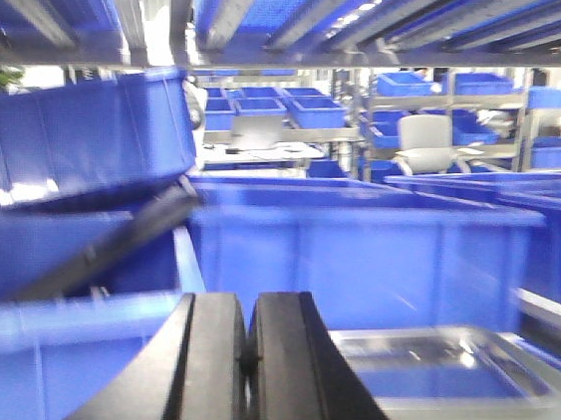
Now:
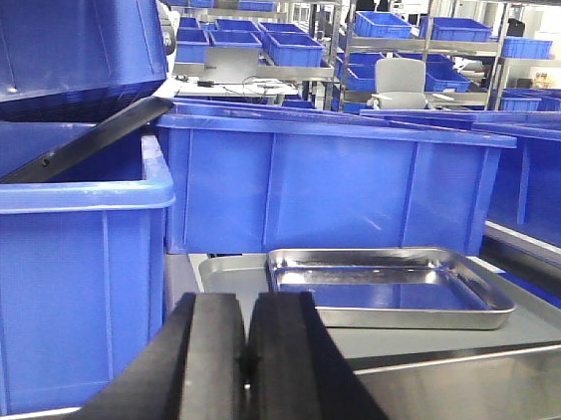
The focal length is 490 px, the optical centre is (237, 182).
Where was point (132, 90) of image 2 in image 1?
[164, 178]
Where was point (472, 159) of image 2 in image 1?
[499, 239]
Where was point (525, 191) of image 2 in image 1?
[558, 264]
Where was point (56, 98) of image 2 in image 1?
[94, 192]
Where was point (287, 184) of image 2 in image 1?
[315, 270]
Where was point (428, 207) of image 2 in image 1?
[459, 287]
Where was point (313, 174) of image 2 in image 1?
[340, 259]
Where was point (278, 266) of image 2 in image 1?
hidden
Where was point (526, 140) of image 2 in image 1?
[553, 213]
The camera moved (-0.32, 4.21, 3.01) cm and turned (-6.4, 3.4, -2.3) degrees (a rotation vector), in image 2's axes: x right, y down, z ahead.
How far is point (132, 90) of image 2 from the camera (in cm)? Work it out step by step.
In image 1: (164, 178)
Lens distortion: small
Without the rotation = (164, 178) rotated by (6.4, -3.4, 2.3) degrees = (135, 119)
Parallax in y = 119 - 90 = 29 px
Pixels from centre = 119 - 182 = -63 px
Depth = (focal length * move down - pixels from centre * move ahead) / parallax = (490 * 4.21 - (-63) * 3.01) / 29 = (2062.9 - (-189.63)) / 29 = 2252.53 / 29 = 77.7 cm
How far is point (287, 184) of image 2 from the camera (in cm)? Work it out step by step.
In image 1: (315, 270)
Lens distortion: small
Without the rotation = (315, 270) rotated by (6.4, -3.4, 2.3) degrees = (282, 216)
Parallax in y = 216 - 184 = 32 px
Pixels from centre = 216 - 182 = 34 px
Depth = (focal length * move down - pixels from centre * move ahead) / parallax = (490 * 4.21 - 34 * 3.01) / 32 = (2062.9 - 102.34) / 32 = 1960.56 / 32 = 61.3 cm
